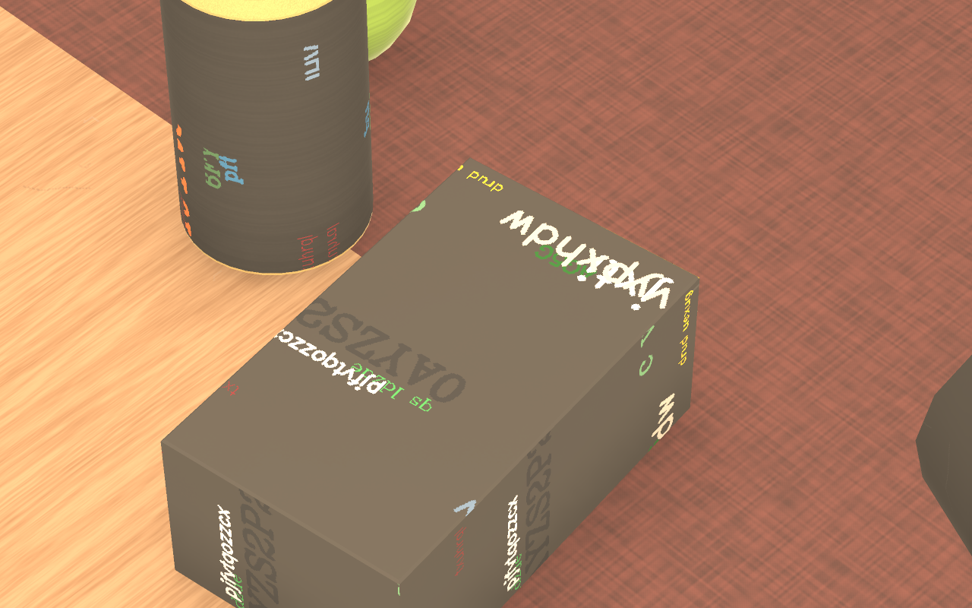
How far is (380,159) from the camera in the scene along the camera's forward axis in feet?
3.594

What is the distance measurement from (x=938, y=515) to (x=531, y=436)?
0.147 m

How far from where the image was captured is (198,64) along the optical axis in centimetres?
98.7

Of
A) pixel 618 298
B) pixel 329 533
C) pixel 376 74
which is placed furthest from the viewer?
pixel 376 74

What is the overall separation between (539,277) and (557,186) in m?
0.125

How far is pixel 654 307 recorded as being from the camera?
95.8 centimetres

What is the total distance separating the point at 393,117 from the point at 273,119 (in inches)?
4.71

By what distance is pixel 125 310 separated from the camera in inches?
41.02

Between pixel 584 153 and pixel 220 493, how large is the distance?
239mm

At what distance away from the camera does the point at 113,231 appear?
1.068 metres

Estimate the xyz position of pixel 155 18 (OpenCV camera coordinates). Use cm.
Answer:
(-12.2, -10.5, 114.7)

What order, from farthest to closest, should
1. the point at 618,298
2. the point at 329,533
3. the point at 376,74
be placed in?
the point at 376,74
the point at 618,298
the point at 329,533

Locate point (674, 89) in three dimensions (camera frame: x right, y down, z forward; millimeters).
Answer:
(68, -77, 1121)

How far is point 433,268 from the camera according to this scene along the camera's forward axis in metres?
0.969

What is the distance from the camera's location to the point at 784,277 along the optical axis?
105.6cm

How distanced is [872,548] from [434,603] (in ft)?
0.495

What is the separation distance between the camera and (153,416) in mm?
1009

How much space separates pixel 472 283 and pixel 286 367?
0.217 feet

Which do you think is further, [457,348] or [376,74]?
[376,74]

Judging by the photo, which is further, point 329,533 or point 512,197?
point 512,197

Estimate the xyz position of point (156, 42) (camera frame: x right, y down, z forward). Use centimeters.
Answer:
(-12.0, -9.5, 113.7)

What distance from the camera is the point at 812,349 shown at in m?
1.033
